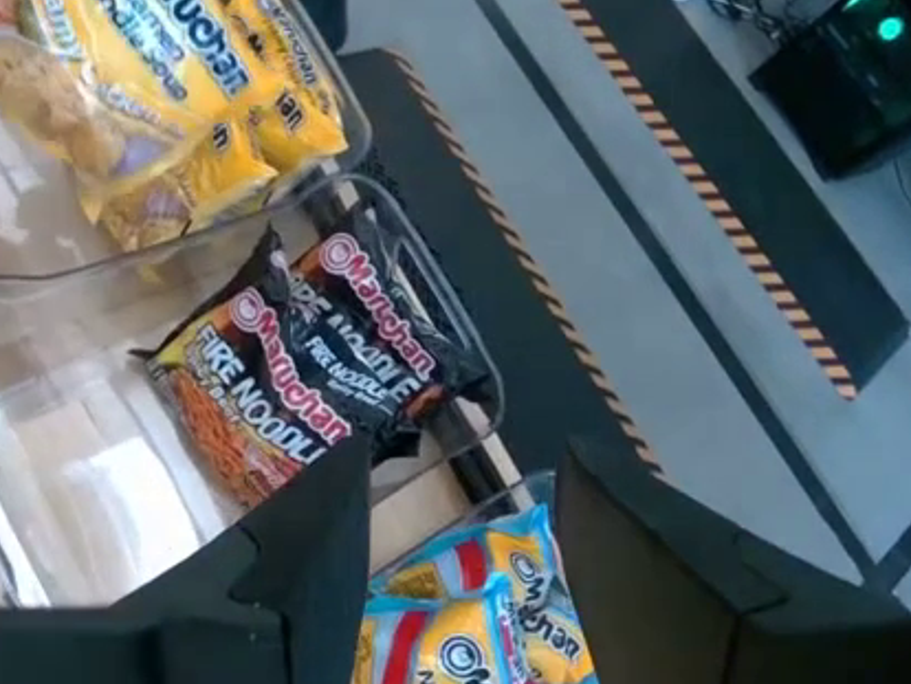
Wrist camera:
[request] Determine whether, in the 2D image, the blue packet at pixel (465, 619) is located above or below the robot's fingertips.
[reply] below
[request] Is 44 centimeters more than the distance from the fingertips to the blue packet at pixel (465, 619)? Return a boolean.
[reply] true
